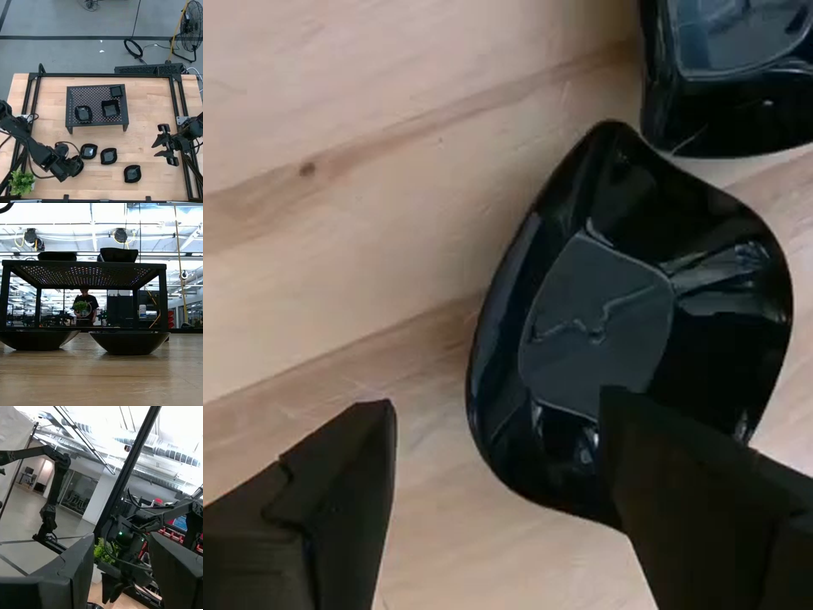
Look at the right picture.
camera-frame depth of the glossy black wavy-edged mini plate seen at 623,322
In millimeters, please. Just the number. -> 147
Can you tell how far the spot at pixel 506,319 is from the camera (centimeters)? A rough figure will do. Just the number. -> 14
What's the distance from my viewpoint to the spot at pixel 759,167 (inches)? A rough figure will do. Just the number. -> 7
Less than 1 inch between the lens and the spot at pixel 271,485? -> no
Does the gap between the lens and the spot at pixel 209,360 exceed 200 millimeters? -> no
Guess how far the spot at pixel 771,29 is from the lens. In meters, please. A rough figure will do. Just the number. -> 0.14
